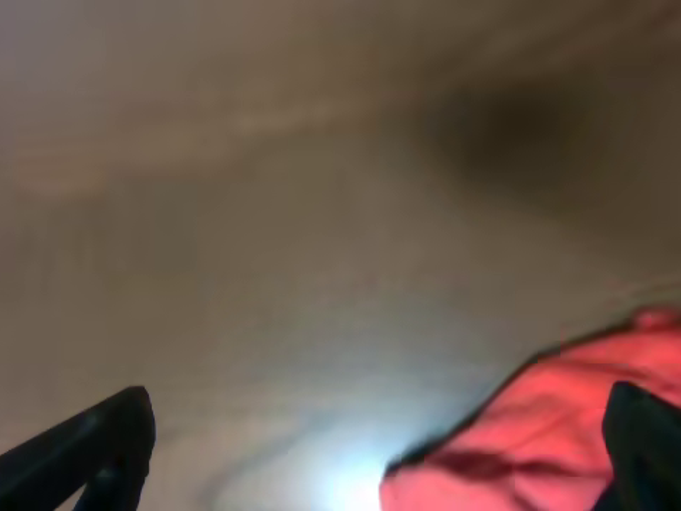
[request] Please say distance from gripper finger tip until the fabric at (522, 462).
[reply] approximately 17.9 centimeters
